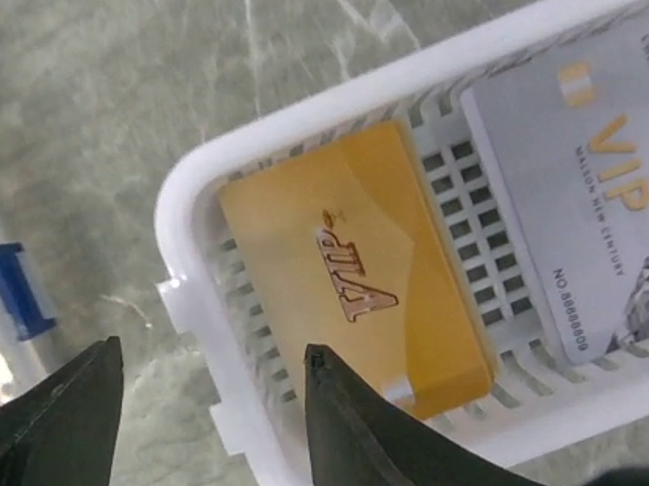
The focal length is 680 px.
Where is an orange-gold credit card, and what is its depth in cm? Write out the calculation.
Location: (335, 219)
Endpoints: (269, 324), (452, 251)
Apparent size = √((452 − 269)² + (324 − 251)²) = 197 px
True size ≈ 5.8 cm
Distance = focal length × true size / apparent size = 680 × 5.8 / 197 = 20.0 cm
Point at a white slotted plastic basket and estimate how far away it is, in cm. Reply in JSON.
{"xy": [555, 405], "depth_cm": 18.6}
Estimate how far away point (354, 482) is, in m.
0.085
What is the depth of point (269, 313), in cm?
20.0
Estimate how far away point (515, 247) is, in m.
0.192
